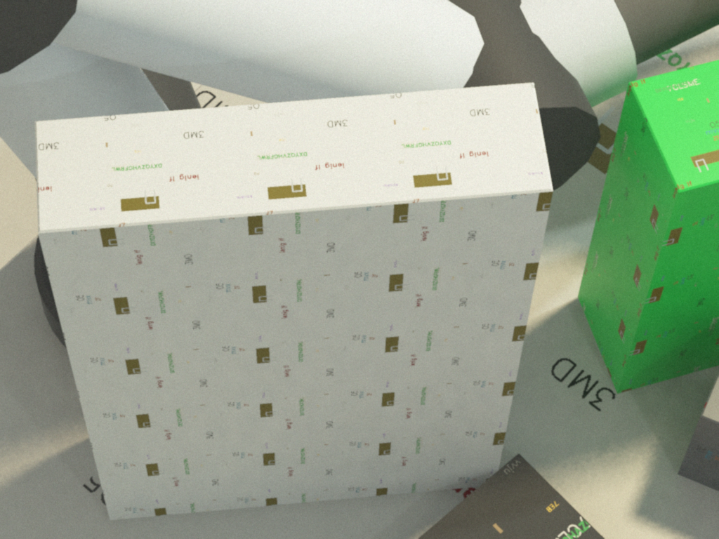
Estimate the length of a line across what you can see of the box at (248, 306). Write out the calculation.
Physical span ≈ 19.5 cm
Endpoints: (60, 321), (534, 284)
Span in the image = √((534 - 60)² + (321 - 284)²) = 475 px
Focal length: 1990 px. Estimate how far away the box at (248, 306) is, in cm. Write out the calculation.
Distance from the camera = focal length × physical span / span in the image = 1990 × 19.5 / 475 = 81.7 cm
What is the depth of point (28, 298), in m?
1.06
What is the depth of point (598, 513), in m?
1.00
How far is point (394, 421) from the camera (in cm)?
92.9
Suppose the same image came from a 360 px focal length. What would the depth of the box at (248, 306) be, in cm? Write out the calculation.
Distance from the camera = focal length × physical span / span in the image = 360 × 19.5 / 475 = 14.8 cm
